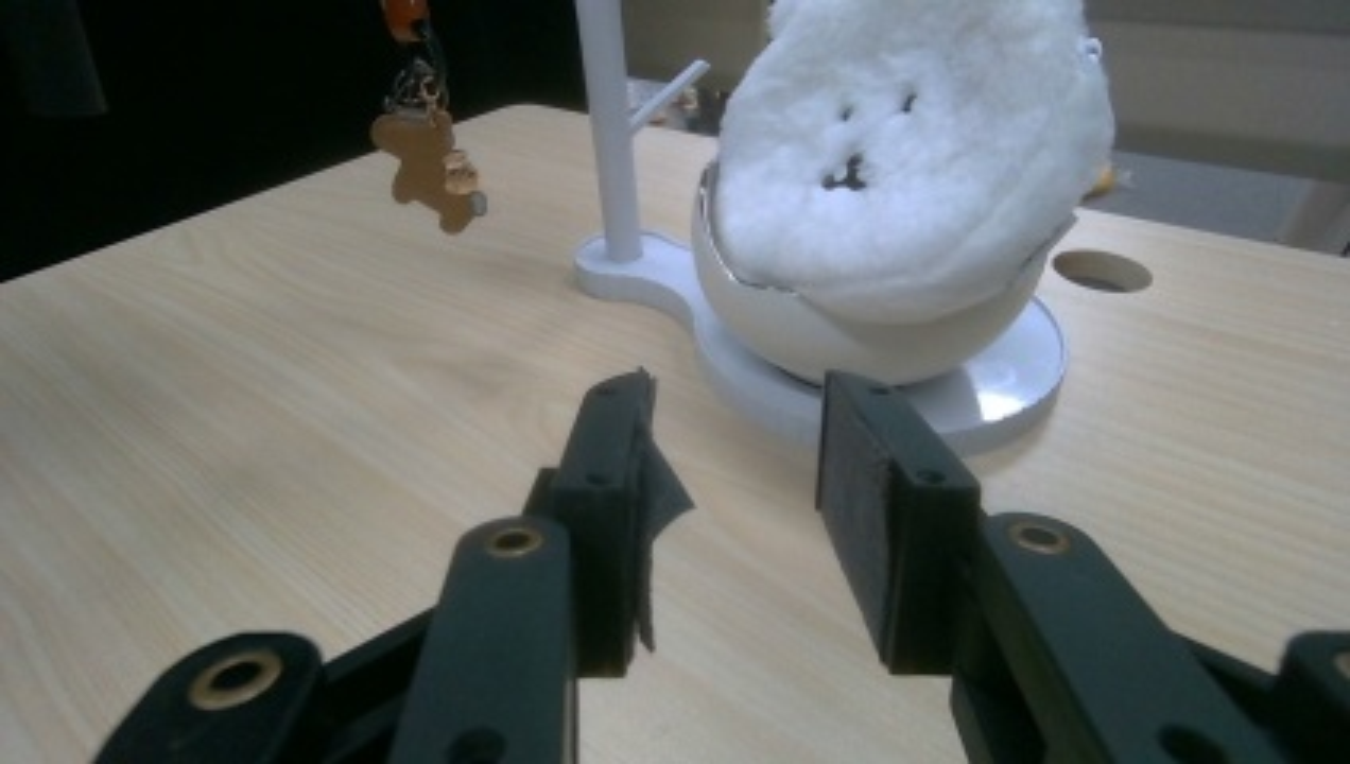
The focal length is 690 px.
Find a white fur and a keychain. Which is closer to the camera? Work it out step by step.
White fur: pixel (902, 249), depth ~ 19.7 cm
Keychain: pixel (415, 125), depth ~ 28.7 cm
Compare the depths: 19.7 < 28.7
Closer: white fur
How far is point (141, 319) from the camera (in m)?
0.38
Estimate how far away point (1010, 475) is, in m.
0.26
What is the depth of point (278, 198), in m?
0.51
